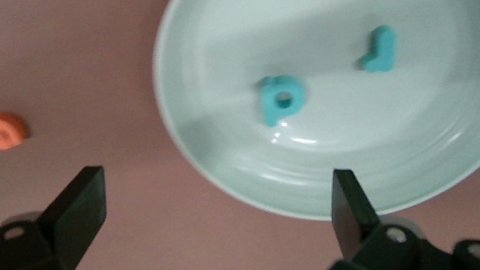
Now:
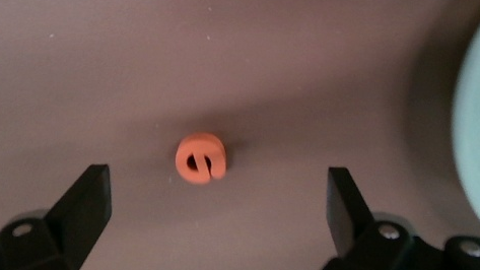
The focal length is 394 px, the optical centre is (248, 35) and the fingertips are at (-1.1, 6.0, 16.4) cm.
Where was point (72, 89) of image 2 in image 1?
out of view
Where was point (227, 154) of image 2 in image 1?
[23, 127]
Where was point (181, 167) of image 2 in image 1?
out of view
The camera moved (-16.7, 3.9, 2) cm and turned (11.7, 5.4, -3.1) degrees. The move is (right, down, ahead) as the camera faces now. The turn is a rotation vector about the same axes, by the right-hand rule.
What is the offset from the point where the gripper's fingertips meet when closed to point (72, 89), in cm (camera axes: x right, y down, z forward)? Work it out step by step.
Match in image 1: out of view, so can't triangulate
Estimated depth: about 19.8 cm
Right of the camera = (x - centre x) * depth / focal length = (72 - 248) * 19.8 / 394 = -8.8 cm
Down from the camera = (y - centre y) * depth / focal length = (89 - 35) * 19.8 / 394 = 2.7 cm
From the fingertips = (right, down, depth) - fingertips = (-8.8, 2.7, 19.8) - (-1.1, 6.0, 16.4) = (-7.7, -3.3, 3.4) cm
Is that point where the fingertips would close? no
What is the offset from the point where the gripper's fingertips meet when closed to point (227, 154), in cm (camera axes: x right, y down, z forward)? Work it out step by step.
Match in image 1: (23, 127)
Lens distortion: small
With the camera's turn undone = (23, 127) rotated by (-11.7, -5.4, 3.1) degrees = (-56, 211)
Shift in x = -56 - 227 = -283 px
Pixels from centre = -56 - 248 = -304 px
Depth = (focal length * move right - pixels from centre * move ahead) / shift = (394 * (-16.7) - (-304) * 2) / (-283) = (-6579.8 - (-608)) / (-283) = -5971.8 / (-283) = 21.1 cm
Right of the camera = (x - centre x) * depth / focal length = (227 - 248) * 21.1 / 394 = -1.1 cm
Down from the camera = (y - centre y) * depth / focal length = (154 - 35) * 21.1 / 394 = 6.4 cm
From the fingertips = (right, down, depth) - fingertips = (-1.1, 6.4, 21.1) - (-1.1, 6.0, 16.4) = (0.0, 0.4, 4.7) cm
Is that point where the fingertips would close? no
